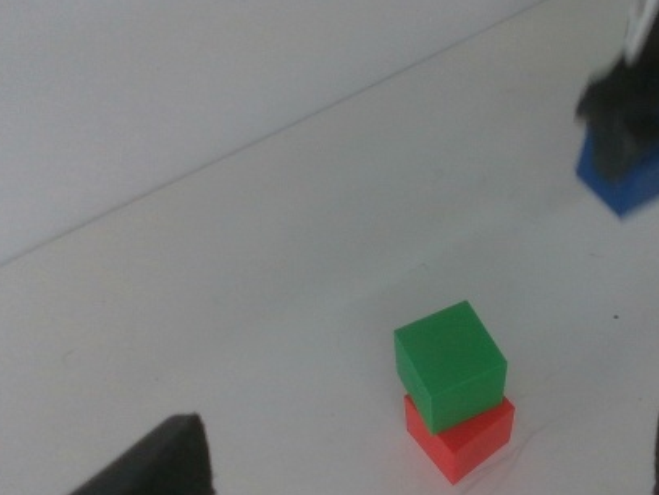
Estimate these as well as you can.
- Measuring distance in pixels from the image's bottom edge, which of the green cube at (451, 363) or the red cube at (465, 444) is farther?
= the green cube
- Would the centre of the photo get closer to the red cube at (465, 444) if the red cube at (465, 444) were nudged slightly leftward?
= yes
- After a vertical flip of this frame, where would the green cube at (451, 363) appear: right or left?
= right
